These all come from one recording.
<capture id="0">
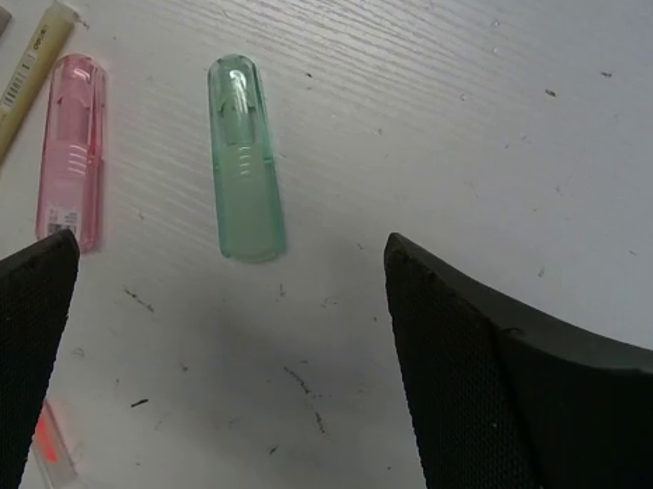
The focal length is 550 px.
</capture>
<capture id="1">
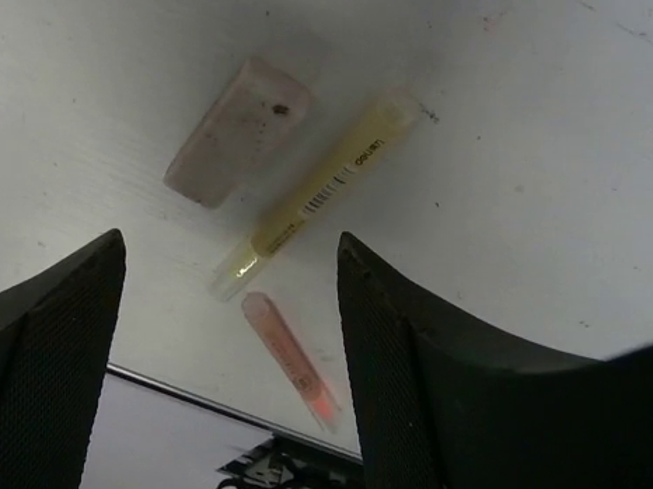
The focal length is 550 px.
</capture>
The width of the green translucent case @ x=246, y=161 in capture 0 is 26 mm.
